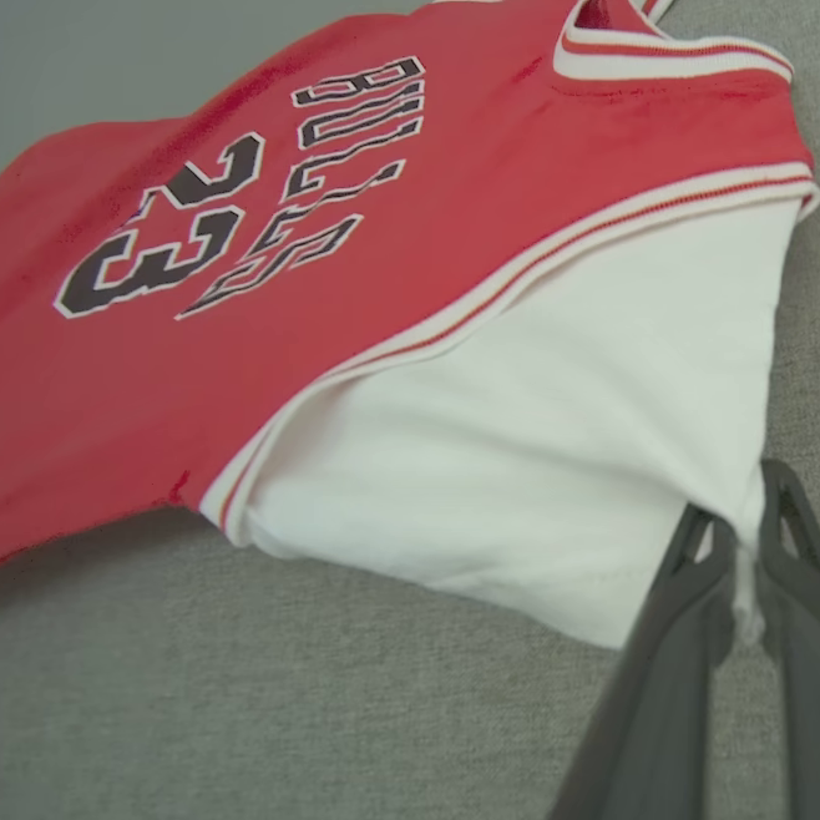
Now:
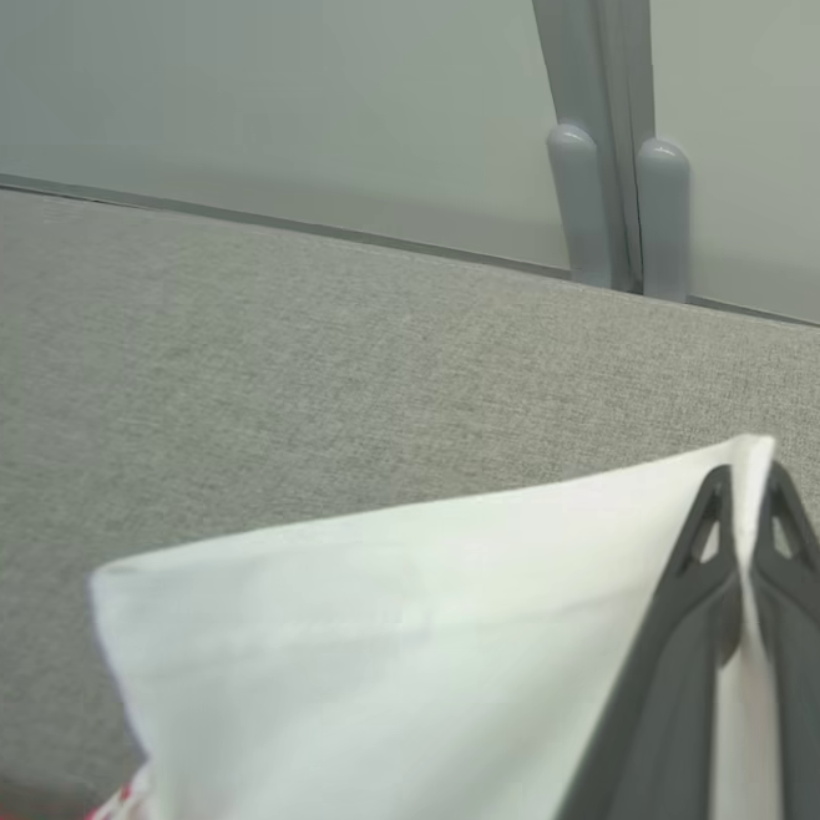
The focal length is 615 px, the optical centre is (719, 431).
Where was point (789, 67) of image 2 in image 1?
out of view
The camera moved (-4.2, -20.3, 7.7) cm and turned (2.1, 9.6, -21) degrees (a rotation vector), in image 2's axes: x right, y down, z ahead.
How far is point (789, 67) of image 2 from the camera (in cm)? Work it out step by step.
In image 1: out of view, so can't triangulate
Estimated depth ≈ 37.3 cm
